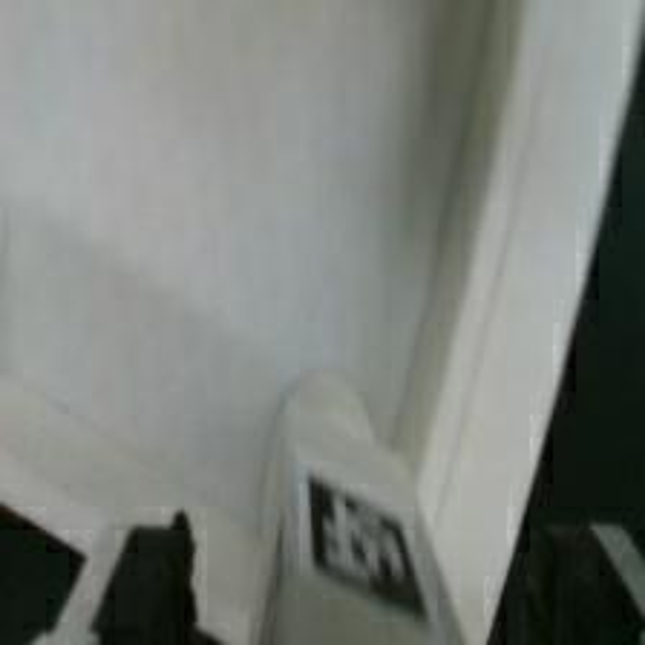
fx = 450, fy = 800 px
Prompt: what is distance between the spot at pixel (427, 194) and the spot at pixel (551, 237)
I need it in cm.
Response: ~3.5 centimeters

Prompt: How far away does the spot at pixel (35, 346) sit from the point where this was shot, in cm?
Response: ~13.3 centimeters

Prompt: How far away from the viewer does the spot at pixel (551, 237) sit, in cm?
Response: ~11.1 centimeters

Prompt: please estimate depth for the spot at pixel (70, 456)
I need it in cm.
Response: ~12.4 centimeters

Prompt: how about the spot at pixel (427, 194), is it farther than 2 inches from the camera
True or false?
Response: True

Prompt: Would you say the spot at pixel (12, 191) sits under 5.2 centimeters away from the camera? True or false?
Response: False

